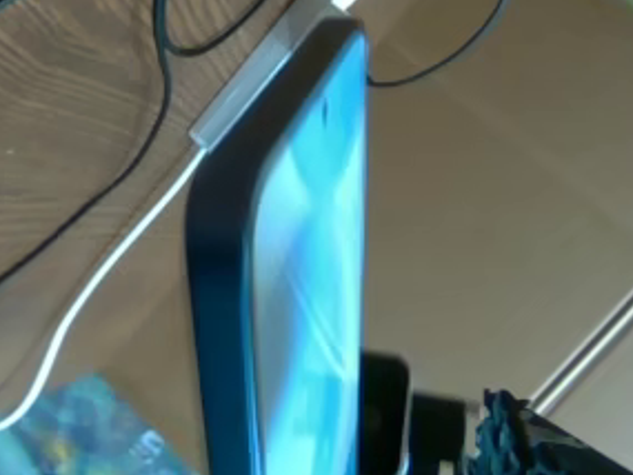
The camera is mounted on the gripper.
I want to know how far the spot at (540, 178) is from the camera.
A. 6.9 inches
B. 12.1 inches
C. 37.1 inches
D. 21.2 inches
C.
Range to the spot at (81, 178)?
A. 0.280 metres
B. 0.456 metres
B.
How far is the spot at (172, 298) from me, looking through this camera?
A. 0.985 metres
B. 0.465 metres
A.
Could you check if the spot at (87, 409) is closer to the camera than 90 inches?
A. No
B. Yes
B.
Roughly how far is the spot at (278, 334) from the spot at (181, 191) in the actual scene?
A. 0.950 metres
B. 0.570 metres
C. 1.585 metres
B.
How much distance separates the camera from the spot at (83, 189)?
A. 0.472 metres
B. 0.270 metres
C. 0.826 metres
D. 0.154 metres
A.
